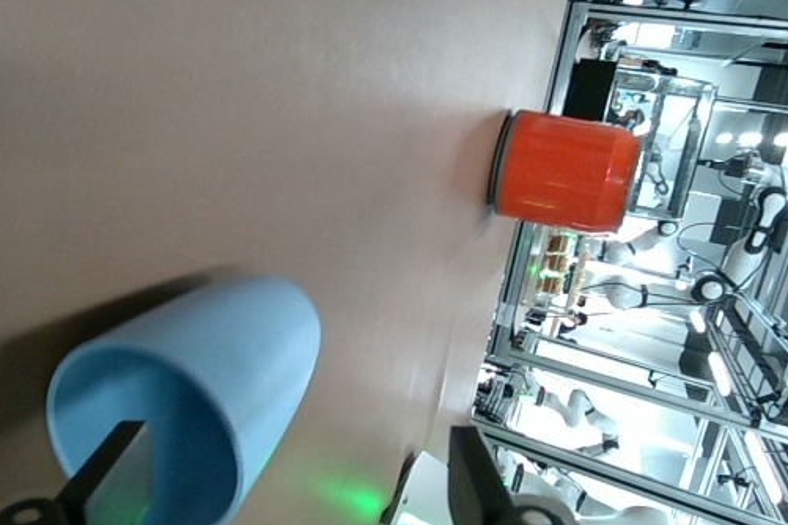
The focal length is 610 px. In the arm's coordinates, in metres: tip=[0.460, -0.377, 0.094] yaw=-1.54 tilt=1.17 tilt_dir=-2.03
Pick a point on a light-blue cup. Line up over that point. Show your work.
Light-blue cup: at (216, 363)
Going straight down, the gripper lands at: (24, 357)
Error right in the picture: about 0.029 m
Error up in the picture: about -0.004 m
Picture right, in the arm's axes = (cos(yaw), sin(yaw)) = (cos(-1.54), sin(-1.54)) = (0.031, -1.000)
Picture up, in the arm's axes = (-sin(yaw), cos(yaw)) = (1.000, 0.031)
Move = error right * picture right + error up * picture up = 0.029 * (0.031, -1.000) + (-0.004) * (1.000, 0.031) = (-0.003, -0.029) m
Goal = tip + move = (0.460, -0.377) + (-0.003, -0.029) = (0.457, -0.406) m
Length of the move = sqrt((-0.003)^2 + (-0.029)^2) = 0.029 m
Lined up before the move (within 0.02 m)? 0.029 >= 0.02, so no
